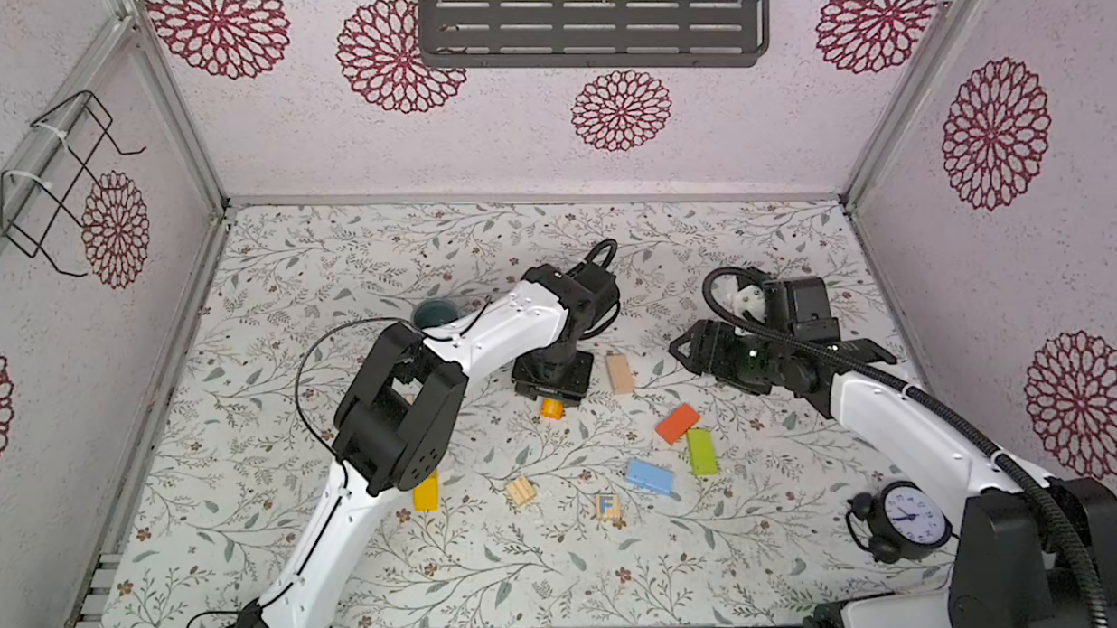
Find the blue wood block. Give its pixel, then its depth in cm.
(641, 473), 90.4 cm
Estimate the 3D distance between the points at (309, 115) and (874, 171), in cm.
100.1
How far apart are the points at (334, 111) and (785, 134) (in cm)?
78.0
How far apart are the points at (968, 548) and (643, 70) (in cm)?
82.6
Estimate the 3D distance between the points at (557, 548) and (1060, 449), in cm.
63.4
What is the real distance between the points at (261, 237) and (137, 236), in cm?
20.3
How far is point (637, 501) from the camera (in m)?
0.89
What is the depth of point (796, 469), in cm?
91.6
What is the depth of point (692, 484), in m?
0.90
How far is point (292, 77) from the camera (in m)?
1.08
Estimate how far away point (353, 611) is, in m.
0.80
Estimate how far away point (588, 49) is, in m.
0.95
